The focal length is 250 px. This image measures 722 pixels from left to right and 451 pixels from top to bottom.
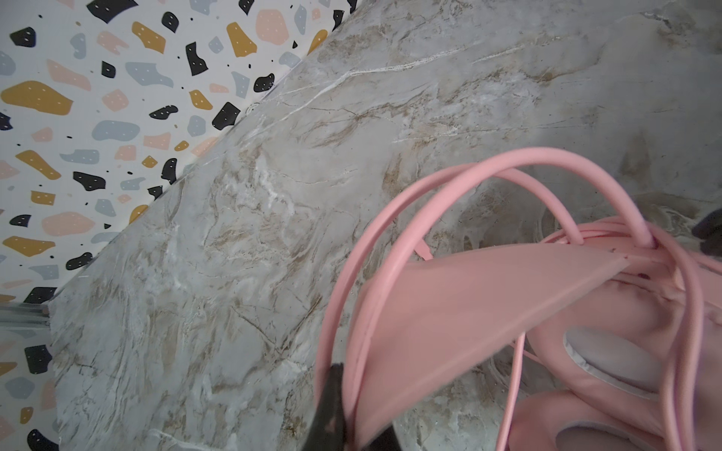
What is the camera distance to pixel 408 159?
0.349 metres

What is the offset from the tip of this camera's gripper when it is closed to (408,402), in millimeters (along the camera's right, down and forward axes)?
(13, -15, -34)

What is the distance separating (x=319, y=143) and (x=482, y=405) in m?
0.381

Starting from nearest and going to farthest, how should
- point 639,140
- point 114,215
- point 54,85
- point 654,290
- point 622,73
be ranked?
point 654,290
point 639,140
point 622,73
point 54,85
point 114,215

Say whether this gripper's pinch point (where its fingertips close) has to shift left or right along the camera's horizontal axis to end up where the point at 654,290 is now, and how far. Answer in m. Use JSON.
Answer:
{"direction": "right", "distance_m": 0.123}

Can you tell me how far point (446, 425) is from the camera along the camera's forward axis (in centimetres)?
24.1

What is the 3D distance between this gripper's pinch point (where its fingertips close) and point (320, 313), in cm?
22.9

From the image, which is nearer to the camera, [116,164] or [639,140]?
[639,140]

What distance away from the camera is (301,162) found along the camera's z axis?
409mm

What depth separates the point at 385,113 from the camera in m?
0.388

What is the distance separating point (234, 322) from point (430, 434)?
271mm

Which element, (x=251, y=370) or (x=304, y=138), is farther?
(x=304, y=138)

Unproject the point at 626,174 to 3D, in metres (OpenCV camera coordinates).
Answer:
(0.281, -0.062, 0.264)

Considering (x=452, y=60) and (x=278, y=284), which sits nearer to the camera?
(x=278, y=284)

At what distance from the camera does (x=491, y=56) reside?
1.189 feet

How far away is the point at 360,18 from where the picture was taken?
48.3 cm

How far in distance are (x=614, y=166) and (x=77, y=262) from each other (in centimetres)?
87.1

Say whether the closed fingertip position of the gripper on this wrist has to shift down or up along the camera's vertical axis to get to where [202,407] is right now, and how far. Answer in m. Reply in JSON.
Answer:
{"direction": "down", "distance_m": 0.151}

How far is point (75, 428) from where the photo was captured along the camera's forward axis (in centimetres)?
37.5

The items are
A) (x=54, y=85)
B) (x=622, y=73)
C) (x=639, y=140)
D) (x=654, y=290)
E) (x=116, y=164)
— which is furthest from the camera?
(x=116, y=164)

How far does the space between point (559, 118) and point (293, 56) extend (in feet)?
1.571

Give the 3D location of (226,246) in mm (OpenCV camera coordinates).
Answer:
(-204, 13, 399)

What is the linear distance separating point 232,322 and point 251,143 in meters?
0.293

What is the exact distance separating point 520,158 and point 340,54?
0.492 meters

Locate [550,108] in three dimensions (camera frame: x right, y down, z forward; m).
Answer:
(0.239, -0.149, 0.311)

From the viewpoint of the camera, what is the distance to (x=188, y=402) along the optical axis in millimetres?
332

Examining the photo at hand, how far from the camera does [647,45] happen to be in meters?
0.301
